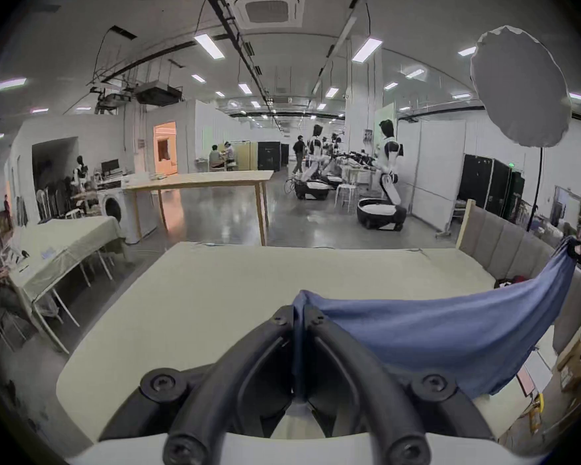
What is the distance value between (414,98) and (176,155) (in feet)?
34.904

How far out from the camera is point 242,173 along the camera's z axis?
199.2 centimetres

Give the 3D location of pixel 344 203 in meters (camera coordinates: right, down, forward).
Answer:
(1.062, -0.569, 3.604)

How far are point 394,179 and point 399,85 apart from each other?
7038 mm

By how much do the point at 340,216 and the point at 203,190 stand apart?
4026mm

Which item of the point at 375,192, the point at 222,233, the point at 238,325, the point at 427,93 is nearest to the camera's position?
the point at 238,325

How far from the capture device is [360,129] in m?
4.904

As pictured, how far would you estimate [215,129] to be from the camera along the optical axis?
6632 mm

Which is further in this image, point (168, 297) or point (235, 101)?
point (235, 101)

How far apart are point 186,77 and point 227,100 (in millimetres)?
2212

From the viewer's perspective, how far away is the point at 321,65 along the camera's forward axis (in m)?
5.265

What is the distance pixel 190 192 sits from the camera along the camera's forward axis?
4.856 m

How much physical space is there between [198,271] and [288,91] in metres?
8.684

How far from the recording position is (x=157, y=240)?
81.24 inches

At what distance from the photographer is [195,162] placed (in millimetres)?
5927

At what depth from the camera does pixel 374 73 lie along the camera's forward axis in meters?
4.016

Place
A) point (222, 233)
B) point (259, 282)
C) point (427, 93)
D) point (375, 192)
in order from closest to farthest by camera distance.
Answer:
point (259, 282)
point (222, 233)
point (375, 192)
point (427, 93)

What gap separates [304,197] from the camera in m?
3.779

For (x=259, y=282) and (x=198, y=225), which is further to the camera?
(x=198, y=225)

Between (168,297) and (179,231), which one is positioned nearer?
(168,297)

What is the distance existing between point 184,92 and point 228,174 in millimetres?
7265

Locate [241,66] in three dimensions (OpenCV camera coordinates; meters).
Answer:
(-1.990, -6.413, 5.231)

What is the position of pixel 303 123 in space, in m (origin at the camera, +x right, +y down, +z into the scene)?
(0.492, -4.476, 6.895)
